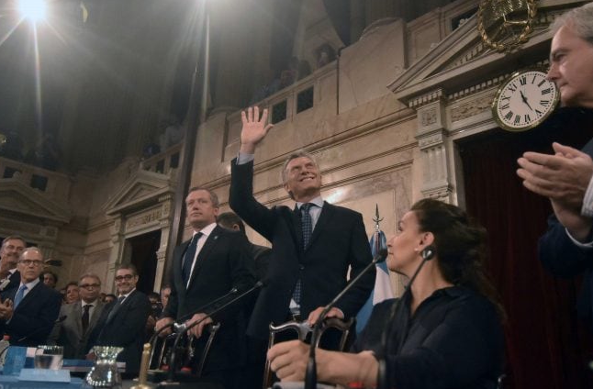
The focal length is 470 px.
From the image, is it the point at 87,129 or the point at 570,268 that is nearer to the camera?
the point at 570,268

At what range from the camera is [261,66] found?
31.4 ft

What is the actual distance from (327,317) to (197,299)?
1.37m

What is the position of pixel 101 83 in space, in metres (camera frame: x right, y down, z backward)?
(-5.36, -3.04, -13.07)

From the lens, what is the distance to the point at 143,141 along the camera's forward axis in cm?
1147

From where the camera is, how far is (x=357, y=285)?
2.07 meters

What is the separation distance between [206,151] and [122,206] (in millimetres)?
2524

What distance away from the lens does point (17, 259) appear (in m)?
3.66

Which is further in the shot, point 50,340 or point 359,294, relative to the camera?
point 50,340

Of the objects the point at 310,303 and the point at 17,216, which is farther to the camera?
the point at 17,216

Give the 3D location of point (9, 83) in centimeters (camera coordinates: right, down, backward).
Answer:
(-771, -297, -1278)

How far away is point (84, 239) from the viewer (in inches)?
451

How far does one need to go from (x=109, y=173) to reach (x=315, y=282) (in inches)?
419

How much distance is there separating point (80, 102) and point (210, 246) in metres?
12.0

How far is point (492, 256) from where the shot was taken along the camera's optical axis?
13.8 feet

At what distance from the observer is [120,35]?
529 inches

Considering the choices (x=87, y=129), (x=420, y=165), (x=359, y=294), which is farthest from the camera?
(x=87, y=129)

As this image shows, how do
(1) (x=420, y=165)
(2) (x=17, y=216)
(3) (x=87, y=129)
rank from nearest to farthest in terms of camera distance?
(1) (x=420, y=165), (2) (x=17, y=216), (3) (x=87, y=129)

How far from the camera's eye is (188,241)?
2.96 m

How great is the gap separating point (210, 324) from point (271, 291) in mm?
304

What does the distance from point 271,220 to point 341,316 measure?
2.46ft

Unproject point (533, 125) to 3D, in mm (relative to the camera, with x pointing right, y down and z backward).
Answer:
(2000, -584, -3989)

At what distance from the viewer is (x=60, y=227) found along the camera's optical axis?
11.2 m
